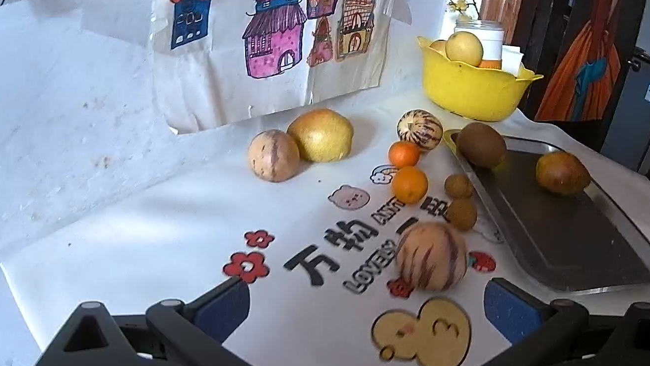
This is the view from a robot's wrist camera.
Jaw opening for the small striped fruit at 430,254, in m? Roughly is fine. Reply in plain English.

The span of the small striped fruit at 430,254 from edge to edge is 0.05 meters.

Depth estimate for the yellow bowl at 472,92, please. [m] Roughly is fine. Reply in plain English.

From where the picture was taken, the yellow bowl at 472,92 is about 0.52 meters away.

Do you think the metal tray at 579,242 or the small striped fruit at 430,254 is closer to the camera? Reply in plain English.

Between the metal tray at 579,242 and the small striped fruit at 430,254, the one more in the foreground is the small striped fruit.

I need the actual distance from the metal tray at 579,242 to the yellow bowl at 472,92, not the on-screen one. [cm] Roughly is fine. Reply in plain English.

The distance separating the metal tray at 579,242 and the yellow bowl at 472,92 is roughly 29 centimeters.

